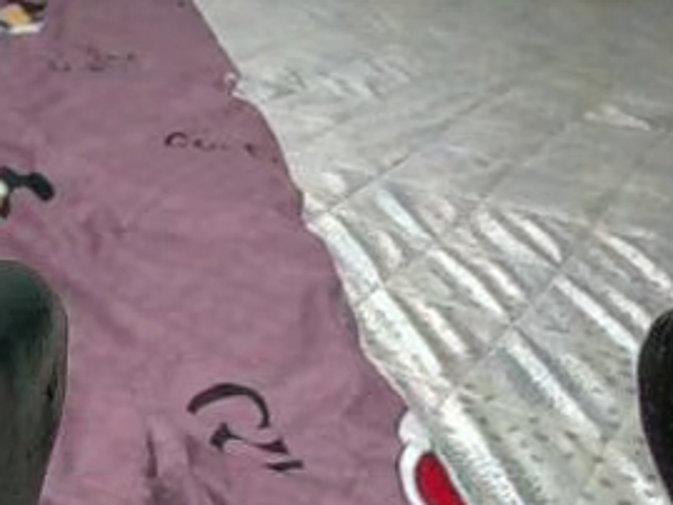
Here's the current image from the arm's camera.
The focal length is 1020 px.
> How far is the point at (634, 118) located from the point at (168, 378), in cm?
The distance is about 73.6 cm.
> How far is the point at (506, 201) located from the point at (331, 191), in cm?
The distance is about 15.4 cm.
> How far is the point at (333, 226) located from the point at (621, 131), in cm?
The distance is about 40.9 cm.
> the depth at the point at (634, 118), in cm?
Somewhere near 112.1 cm.
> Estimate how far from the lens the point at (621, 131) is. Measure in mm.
Depth: 1075 mm.
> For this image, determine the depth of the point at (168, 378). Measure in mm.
Close to 557 mm.
